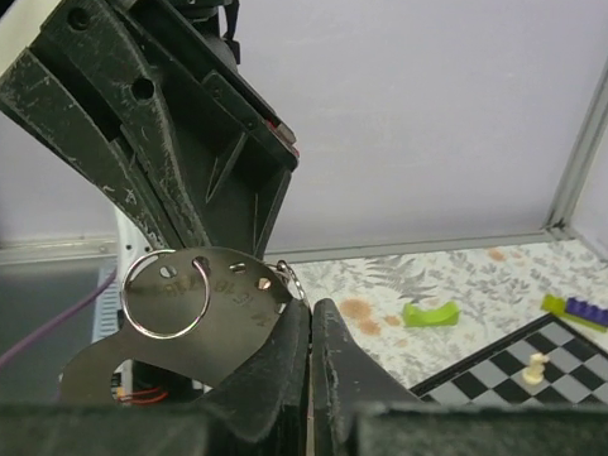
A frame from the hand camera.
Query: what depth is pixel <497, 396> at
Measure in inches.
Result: About 25.2 in
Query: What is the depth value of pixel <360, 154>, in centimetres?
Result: About 90.2 cm
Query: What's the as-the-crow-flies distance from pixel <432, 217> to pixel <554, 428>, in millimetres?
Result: About 1003 mm
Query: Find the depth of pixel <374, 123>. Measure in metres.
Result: About 0.876 m
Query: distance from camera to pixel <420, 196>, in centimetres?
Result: About 97.6 cm
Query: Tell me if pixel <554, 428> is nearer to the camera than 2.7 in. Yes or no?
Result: Yes
